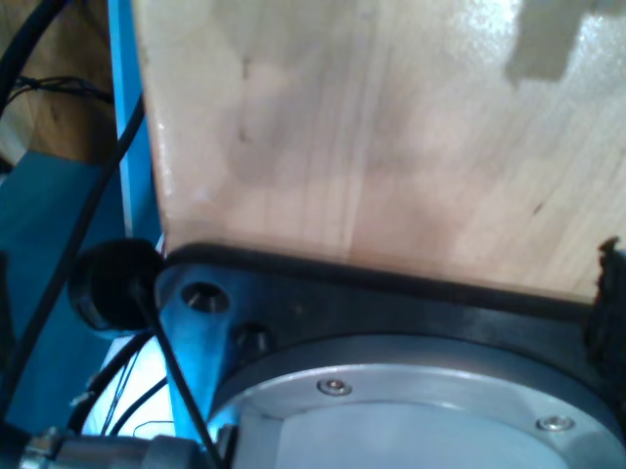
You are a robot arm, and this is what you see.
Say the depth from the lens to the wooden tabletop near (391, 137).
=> around 11.4 cm
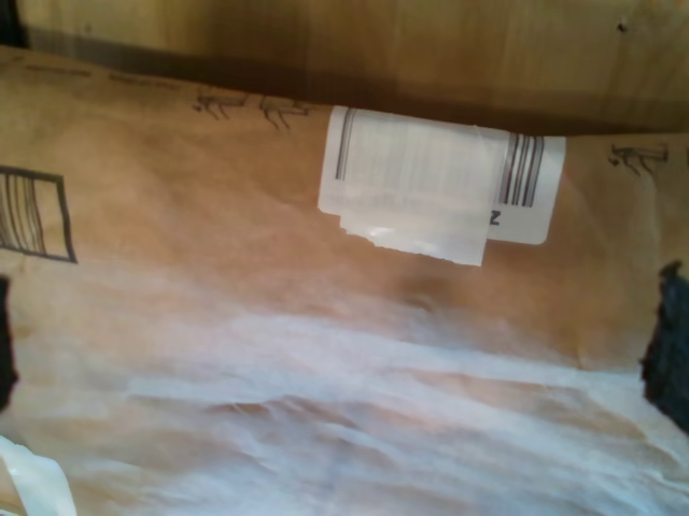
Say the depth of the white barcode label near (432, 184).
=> around 21.2 cm
